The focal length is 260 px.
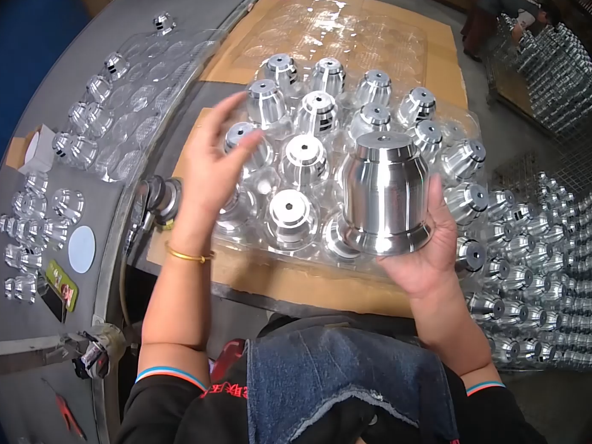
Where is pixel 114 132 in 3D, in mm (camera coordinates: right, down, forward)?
(-530, -253, 590)

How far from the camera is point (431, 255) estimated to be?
21.3 cm

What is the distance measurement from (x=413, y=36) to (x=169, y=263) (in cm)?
104.7

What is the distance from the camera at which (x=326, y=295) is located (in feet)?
1.657

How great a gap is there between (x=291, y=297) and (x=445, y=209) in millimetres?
370

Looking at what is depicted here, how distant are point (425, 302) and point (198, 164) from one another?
0.839ft

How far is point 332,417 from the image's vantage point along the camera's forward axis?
0.513ft

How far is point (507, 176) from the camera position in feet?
4.247

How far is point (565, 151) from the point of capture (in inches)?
36.29

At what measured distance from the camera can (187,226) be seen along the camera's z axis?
9.83 inches

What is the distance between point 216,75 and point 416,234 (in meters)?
0.686

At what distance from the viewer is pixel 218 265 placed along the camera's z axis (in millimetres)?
521

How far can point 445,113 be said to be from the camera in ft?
1.942

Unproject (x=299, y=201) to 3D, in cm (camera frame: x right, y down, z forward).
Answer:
(0.5, -3.1, 39.5)

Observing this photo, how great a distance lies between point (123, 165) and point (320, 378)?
0.661 metres

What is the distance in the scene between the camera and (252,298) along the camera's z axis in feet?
1.678

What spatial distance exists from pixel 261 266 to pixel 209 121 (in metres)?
0.344

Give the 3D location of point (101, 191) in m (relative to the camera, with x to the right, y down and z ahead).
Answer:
(-0.531, -0.084, 0.566)
